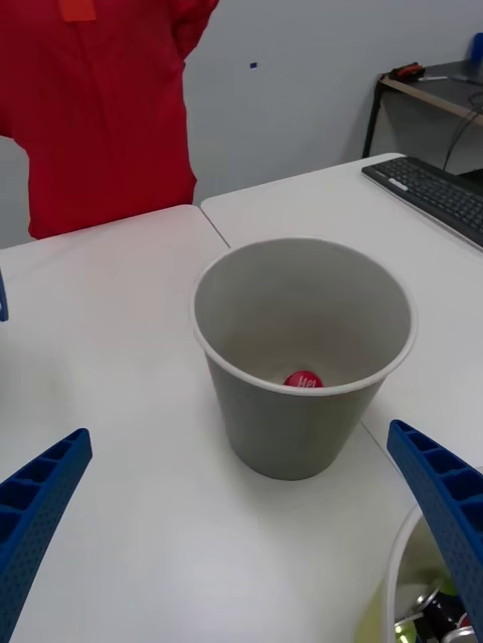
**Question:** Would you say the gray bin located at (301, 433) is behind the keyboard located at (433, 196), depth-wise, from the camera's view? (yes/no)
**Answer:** no

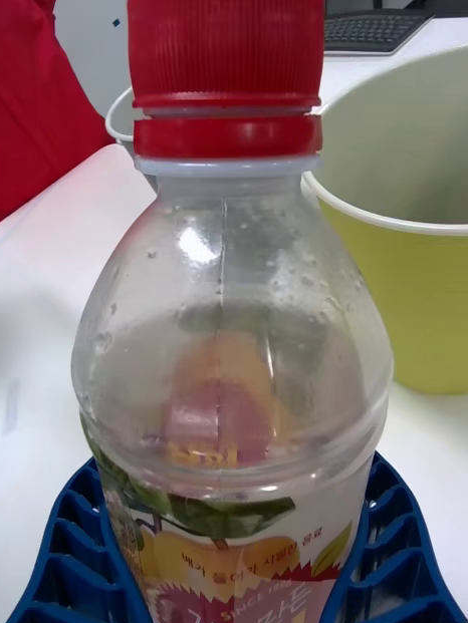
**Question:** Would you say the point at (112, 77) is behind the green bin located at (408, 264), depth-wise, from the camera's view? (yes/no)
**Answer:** yes

